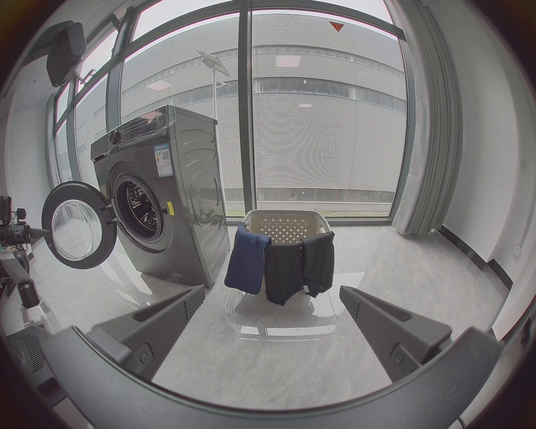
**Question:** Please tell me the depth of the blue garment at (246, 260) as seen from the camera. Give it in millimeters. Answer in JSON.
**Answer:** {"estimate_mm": 551}

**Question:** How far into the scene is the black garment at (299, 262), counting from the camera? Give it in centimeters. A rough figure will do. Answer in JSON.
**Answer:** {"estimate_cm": 55}

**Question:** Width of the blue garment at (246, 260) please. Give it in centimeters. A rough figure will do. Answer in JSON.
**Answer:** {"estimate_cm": 14}

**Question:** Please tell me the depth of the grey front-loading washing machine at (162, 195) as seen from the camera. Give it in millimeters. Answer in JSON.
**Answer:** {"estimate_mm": 466}

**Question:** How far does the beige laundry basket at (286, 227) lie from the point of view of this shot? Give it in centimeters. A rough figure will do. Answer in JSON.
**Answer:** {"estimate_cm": 79}

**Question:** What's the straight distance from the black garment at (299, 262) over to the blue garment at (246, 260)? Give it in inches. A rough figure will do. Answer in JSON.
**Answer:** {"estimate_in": 8}

